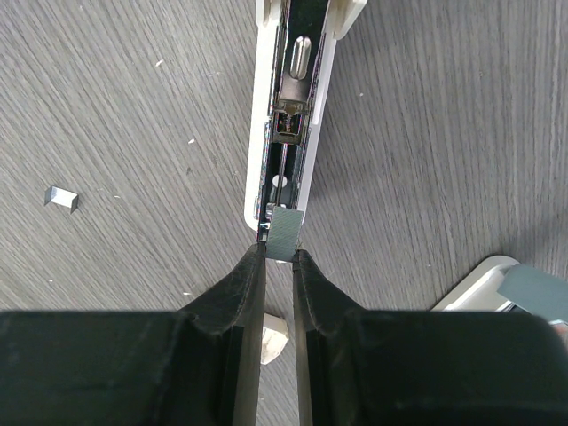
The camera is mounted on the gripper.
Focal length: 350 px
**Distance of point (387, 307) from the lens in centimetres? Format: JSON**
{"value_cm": 21.4}

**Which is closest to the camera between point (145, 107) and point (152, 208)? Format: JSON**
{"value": "point (145, 107)"}

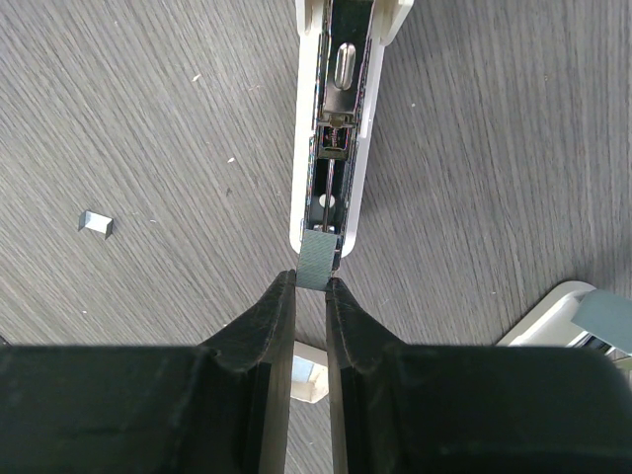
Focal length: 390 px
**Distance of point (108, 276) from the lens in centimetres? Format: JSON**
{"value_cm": 19.7}

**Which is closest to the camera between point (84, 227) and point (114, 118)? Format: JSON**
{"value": "point (114, 118)"}

